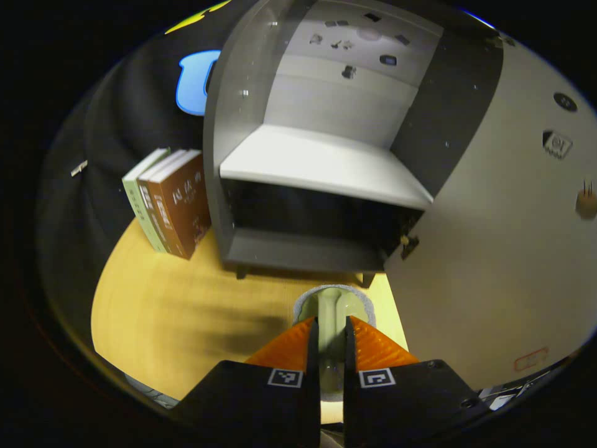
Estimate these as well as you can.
### The cabinet at pixel (282, 242) is less than 100 cm from camera, true?
Yes.

### The wooden table at pixel (183, 323) is less than 70 cm from camera, true?
Yes.

### The spot at pixel (447, 140) is less than 50 cm from camera, true?
Yes.

